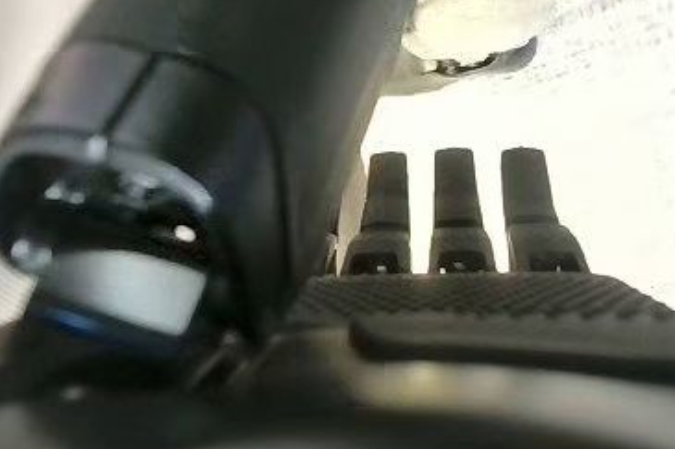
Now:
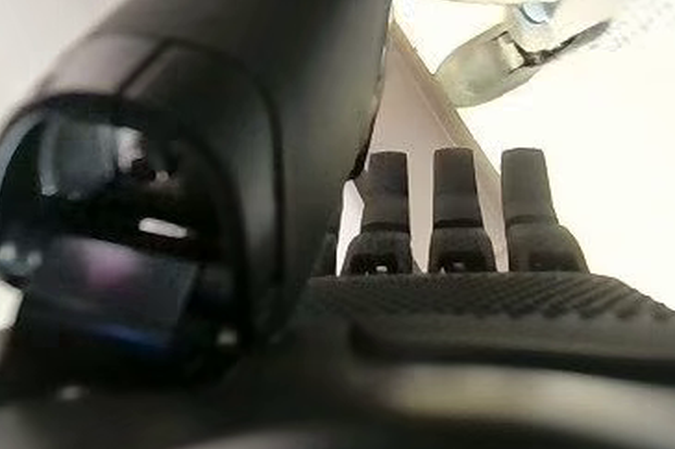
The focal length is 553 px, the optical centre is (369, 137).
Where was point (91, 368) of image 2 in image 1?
on the gripper
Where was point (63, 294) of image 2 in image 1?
on the gripper
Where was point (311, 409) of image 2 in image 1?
on the gripper
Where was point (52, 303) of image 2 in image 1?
on the gripper
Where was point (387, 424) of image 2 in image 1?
on the gripper
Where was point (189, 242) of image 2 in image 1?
on the gripper
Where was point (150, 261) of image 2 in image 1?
on the gripper
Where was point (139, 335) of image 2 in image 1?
on the gripper
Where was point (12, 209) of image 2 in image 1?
on the gripper
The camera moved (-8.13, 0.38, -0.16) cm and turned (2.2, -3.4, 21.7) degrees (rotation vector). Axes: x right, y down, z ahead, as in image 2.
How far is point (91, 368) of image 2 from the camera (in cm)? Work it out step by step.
In image 1: it moves with the camera, so can't triangulate
Depth ≈ 5.1 cm
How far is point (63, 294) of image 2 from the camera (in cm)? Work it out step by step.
In image 1: it moves with the camera, so can't triangulate
Depth ≈ 5.2 cm
